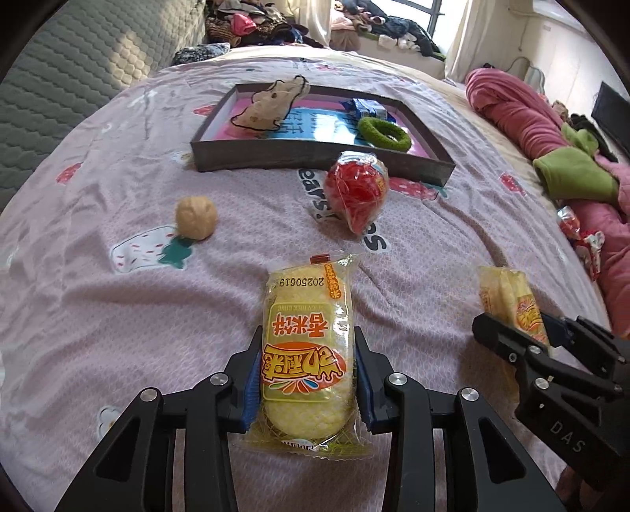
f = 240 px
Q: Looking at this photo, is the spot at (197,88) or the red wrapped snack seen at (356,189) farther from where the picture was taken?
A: The spot at (197,88)
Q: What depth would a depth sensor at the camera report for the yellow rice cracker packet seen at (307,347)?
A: About 9.4 cm
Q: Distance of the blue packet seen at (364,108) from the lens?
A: About 30.6 cm
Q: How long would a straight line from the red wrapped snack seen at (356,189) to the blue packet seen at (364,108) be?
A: About 24.5 cm
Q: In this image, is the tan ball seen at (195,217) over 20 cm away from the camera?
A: No
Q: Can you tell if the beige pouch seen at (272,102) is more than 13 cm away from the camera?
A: Yes
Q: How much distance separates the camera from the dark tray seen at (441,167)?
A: About 23.8 cm
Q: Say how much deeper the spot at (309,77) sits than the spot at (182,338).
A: About 30.6 cm
